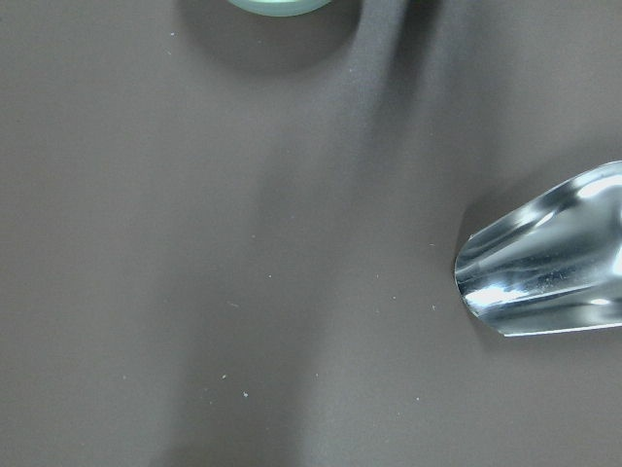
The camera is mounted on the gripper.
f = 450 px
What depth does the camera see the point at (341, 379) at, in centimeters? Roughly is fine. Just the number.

31

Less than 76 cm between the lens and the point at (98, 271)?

yes

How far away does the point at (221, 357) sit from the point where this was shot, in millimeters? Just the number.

313

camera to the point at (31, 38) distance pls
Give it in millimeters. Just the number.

330

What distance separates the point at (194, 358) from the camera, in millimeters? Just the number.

314

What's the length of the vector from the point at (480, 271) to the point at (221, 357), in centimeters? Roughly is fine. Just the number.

19

